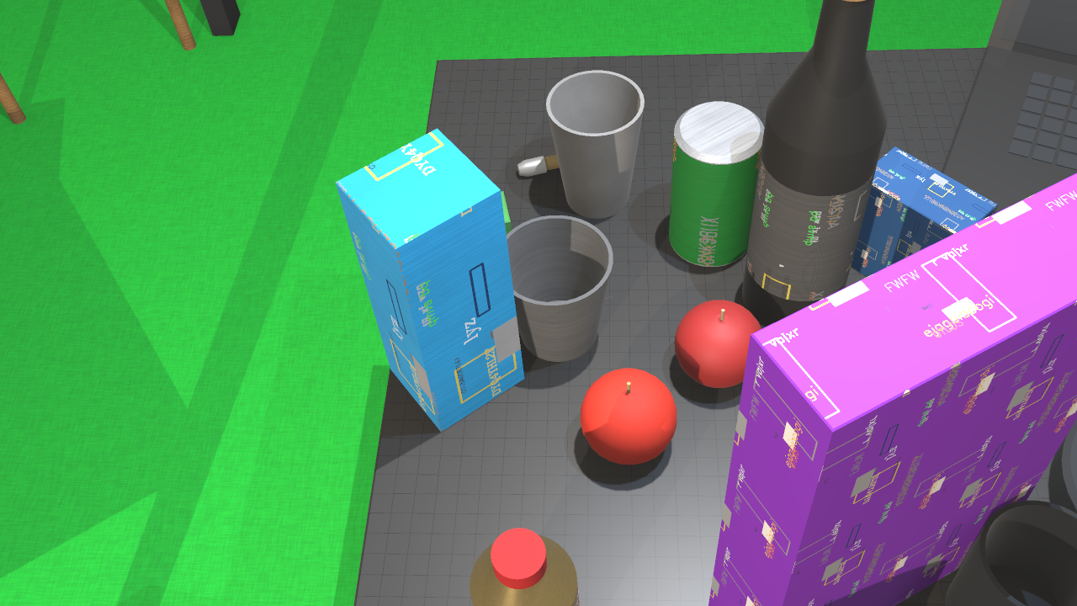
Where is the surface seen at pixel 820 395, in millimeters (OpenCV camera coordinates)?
(114, 37, 435)

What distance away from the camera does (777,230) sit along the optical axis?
742mm

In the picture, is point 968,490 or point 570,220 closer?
point 968,490

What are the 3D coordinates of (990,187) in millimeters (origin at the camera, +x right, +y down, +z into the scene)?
(370, -95, 883)

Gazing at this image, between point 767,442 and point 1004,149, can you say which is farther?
point 1004,149

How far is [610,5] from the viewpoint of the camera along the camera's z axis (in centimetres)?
234.3

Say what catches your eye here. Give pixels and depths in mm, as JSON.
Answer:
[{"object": "plug", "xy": [538, 165], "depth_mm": 929}, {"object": "box", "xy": [437, 274], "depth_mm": 664}]

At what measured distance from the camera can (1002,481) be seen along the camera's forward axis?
59.9 centimetres

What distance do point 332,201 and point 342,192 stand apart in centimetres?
139.8

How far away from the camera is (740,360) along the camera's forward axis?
2.470ft

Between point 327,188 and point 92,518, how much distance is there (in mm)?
736

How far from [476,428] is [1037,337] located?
1.373 ft

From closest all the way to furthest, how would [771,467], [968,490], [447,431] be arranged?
[771,467] → [968,490] → [447,431]

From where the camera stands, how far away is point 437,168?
663mm

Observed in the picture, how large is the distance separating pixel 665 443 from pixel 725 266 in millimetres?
193

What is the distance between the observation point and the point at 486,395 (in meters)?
0.789

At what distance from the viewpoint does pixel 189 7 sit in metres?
2.431

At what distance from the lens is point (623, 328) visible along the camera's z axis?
0.832 m
